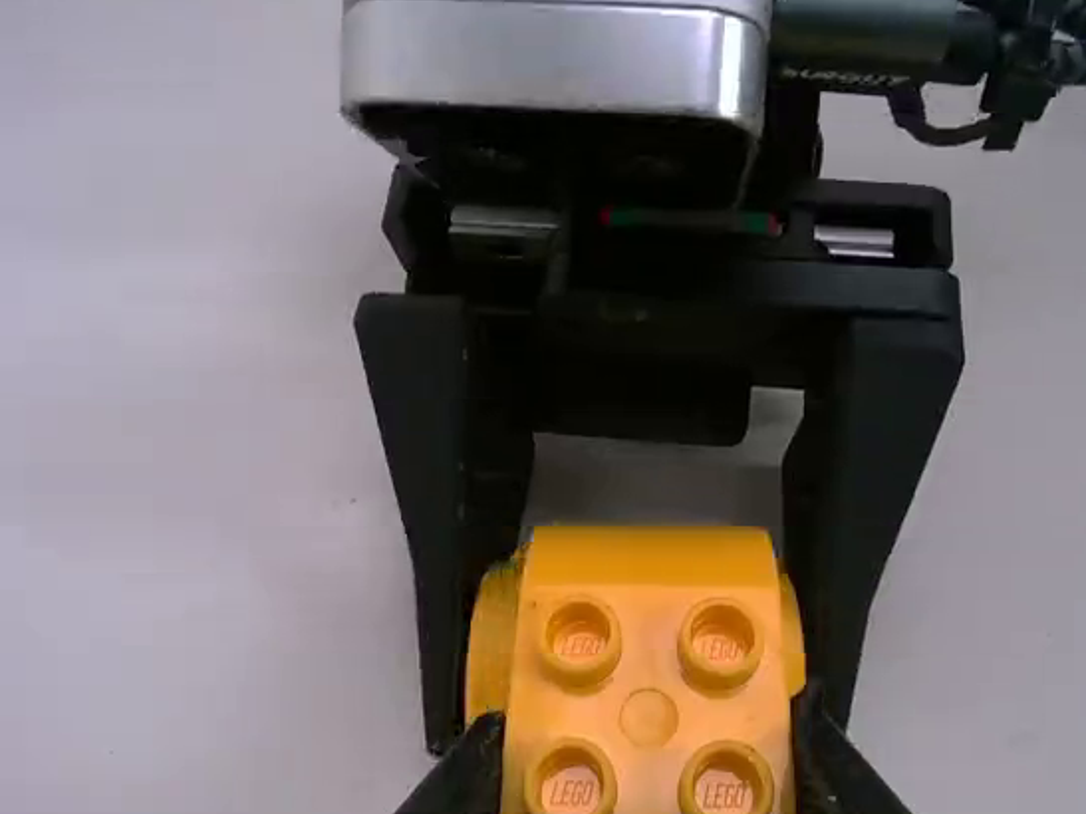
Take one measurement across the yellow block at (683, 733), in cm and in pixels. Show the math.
True size ≈ 3.2 cm
Edge pixels: (507, 733), (789, 733)
Apparent size = 789 - 507 = 282 px
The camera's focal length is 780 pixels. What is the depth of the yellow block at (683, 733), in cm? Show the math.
Distance = focal length × true size / apparent size = 780 × 3.2 / 282 = 8.9 cm
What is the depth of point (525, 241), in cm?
13.1
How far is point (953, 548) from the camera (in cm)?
18.1
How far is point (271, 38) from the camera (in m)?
0.361
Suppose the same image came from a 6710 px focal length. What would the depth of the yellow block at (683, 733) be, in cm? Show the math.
Distance = focal length × true size / apparent size = 6710 × 3.2 / 282 = 76.1 cm
